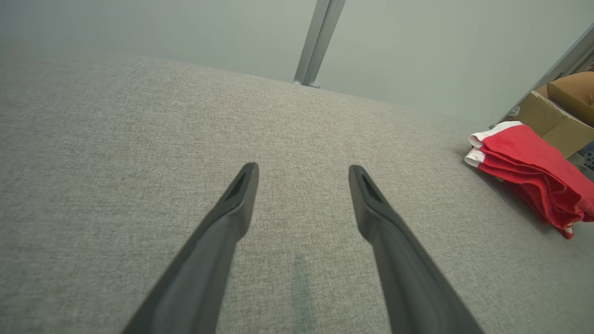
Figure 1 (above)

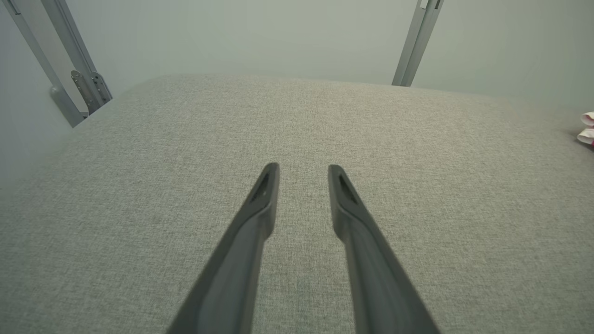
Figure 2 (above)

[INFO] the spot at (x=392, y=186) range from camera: 21.1 cm
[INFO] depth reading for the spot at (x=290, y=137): 25.6 cm
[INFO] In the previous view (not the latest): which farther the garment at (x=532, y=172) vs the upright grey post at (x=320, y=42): the upright grey post
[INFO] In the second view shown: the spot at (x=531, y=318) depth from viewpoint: 14.0 cm
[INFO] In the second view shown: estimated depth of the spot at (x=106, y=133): 25.3 cm
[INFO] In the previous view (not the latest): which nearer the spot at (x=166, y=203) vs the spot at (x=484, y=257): the spot at (x=166, y=203)
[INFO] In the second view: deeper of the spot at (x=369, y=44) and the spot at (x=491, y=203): the spot at (x=369, y=44)
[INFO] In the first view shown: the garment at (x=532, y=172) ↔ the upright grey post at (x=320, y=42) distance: 50.9 cm
